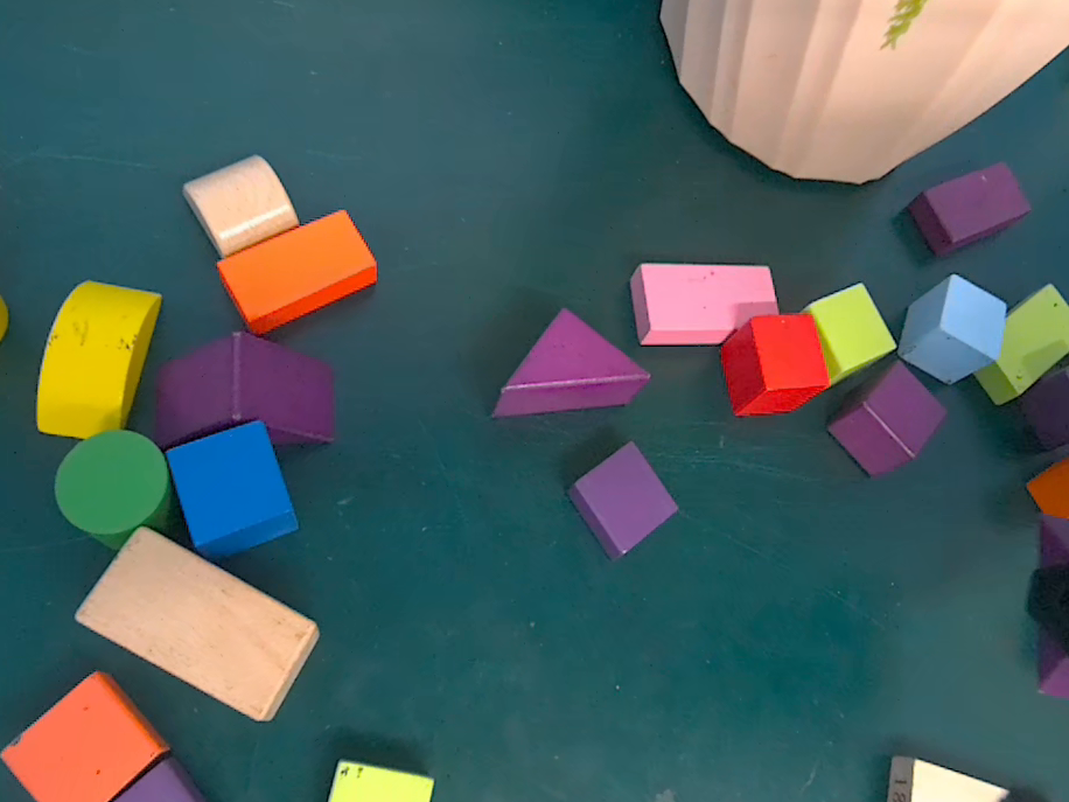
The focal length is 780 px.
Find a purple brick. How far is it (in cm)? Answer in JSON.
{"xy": [896, 412], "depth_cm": 31.3}
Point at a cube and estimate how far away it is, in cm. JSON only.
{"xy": [950, 329], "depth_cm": 33.2}
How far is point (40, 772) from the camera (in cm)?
21.7
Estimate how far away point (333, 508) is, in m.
0.27
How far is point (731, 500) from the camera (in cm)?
31.4
